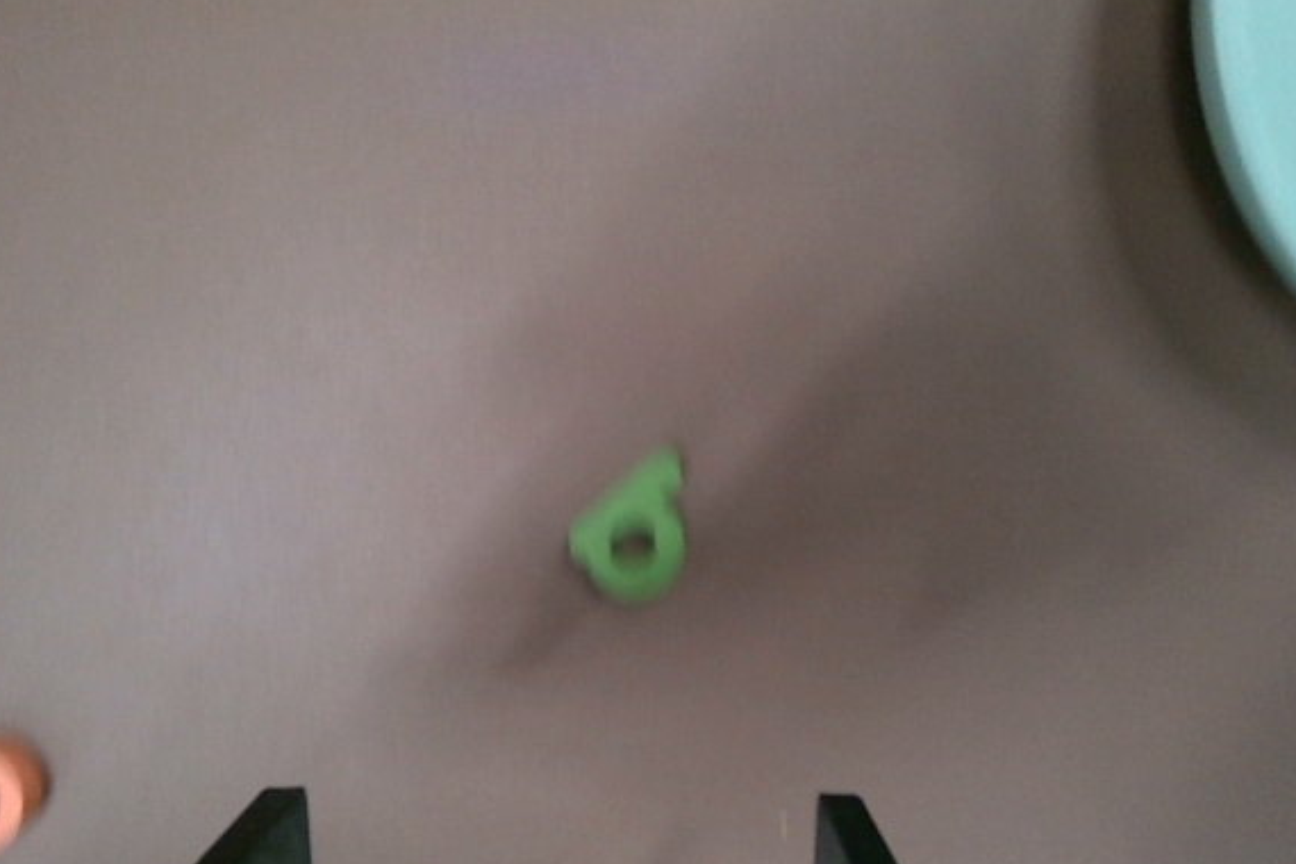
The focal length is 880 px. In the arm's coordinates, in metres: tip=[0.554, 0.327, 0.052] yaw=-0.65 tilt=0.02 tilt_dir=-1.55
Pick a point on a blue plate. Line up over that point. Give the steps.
Blue plate: pixel (1272, 3)
Spot straight below the gripper: (580, 699)
Gap right in the image ≈ 0.158 m
Gap up in the image ≈ 0.163 m
Image right, in the arm's axes = (cos(yaw), sin(yaw)) = (cos(-0.65), sin(-0.65)) = (0.796, -0.605)
Image up, in the arm's axes = (-sin(yaw), cos(yaw)) = (0.605, 0.796)
Move = gap right × image right + gap up × image up = 0.158 × (0.796, -0.605) + 0.163 × (0.605, 0.796) = (0.224, 0.034) m
New position = tip + move = (0.554, 0.327) + (0.224, 0.034) = (0.778, 0.361) m
Distance to move = √(0.224² + 0.034²) = 0.227 m
Lined up to begin with (within 0.02 m)? 0.227 ≥ 0.02, so no
